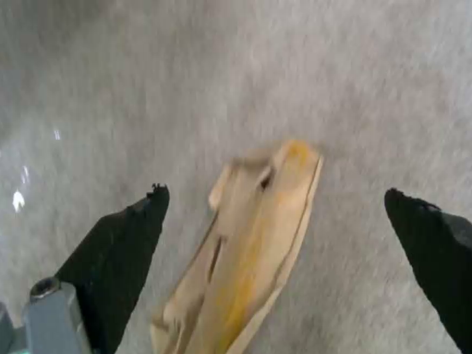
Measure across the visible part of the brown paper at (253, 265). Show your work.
Actual span ≈ 7.3 cm
Edge pixels: (203, 242), (286, 280)
Span in pixels = √((286 - 203)² + (280 - 242)²) = 91 px
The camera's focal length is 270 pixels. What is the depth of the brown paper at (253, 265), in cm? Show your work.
Depth = focal length × actual span / span in pixels = 270 × 7.3 / 91 = 21.7 cm
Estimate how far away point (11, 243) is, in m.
0.217
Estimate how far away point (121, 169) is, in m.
0.239
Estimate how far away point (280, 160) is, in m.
0.216
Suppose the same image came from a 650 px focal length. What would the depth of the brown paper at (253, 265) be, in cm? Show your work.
Depth = focal length × actual span / span in pixels = 650 × 7.3 / 91 = 52.1 cm
